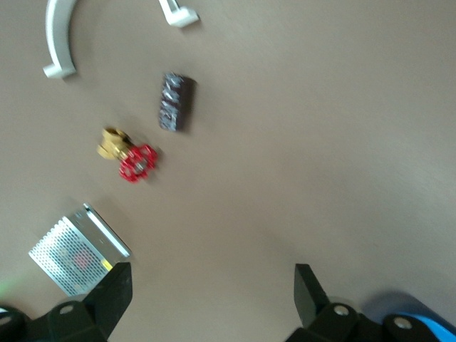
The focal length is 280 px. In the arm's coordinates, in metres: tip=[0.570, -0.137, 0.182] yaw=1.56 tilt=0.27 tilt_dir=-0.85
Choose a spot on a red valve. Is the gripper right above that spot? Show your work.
Red valve: at (132, 157)
Where the gripper would land: (252, 184)
Error right in the image ≈ -0.134 m
Error up in the image ≈ 0.040 m
Image right, in the arm's axes = (cos(yaw), sin(yaw)) = (cos(1.56), sin(1.56)) = (0.011, 1.000)
Image up, in the arm's axes = (-sin(yaw), cos(yaw)) = (-1.000, 0.011)
Move = error right × image right + error up × image up = -0.134 × (0.011, 1.000) + 0.040 × (-1.000, 0.011) = (-0.041, -0.134) m
New position = tip + move = (0.570, -0.137) + (-0.041, -0.134) = (0.529, -0.271) m
Length of the move = √((-0.041)² + (-0.134)²) = 0.140 m
Lined up (within 0.02 m)? 0.140 ≥ 0.02, so no
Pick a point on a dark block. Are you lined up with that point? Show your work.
Dark block: at (174, 102)
Where the gripper would land: (252, 184)
Error right in the image ≈ -0.082 m
Error up in the image ≈ 0.099 m
Image right, in the arm's axes = (cos(yaw), sin(yaw)) = (cos(1.56), sin(1.56)) = (0.011, 1.000)
Image up, in the arm's axes = (-sin(yaw), cos(yaw)) = (-1.000, 0.011)
Move = error right × image right + error up × image up = -0.082 × (0.011, 1.000) + 0.099 × (-1.000, 0.011) = (-0.100, -0.081) m
New position = tip + move = (0.570, -0.137) + (-0.100, -0.081) = (0.470, -0.218) m
Length of the move = √((-0.100)² + (-0.081)²) = 0.129 m
Lined up (within 0.02 m)? 0.129 ≥ 0.02, so no
